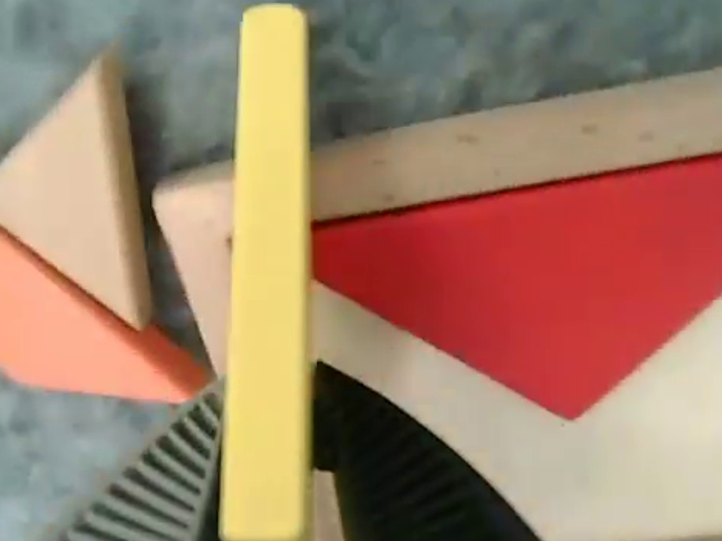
<question>Quick one: point column 653, row 401 nearer the lens than the tan triangle at pixel column 78, row 206?</question>
<answer>No</answer>
<question>Please tell me the depth of point column 78, row 59 as seen from the camera. I need it in centimeters.</question>
<answer>10.7 cm</answer>
<question>I want the one farther from the camera, point column 108, row 436 or point column 572, row 244.</question>
<answer>Point column 108, row 436</answer>
<question>Guess how far point column 696, row 377 is from the lens. I need it in centimeters.</question>
<answer>14.2 cm</answer>
<question>Point column 517, row 481 — depth? I need it in centimeters.</question>
<answer>15.5 cm</answer>
<question>Next, the distance between point column 572, row 244 and the tan triangle at pixel column 78, row 206. I need it in centimeters.</question>
<answer>7.9 cm</answer>
<question>Where along the depth axis is point column 674, row 20, counting from the camera? I need it in centimeters.</question>
<answer>10.8 cm</answer>
<question>Estimate the real-world distance between point column 696, row 377 and point column 674, row 20. I need it in centimeters.</question>
<answer>7.1 cm</answer>
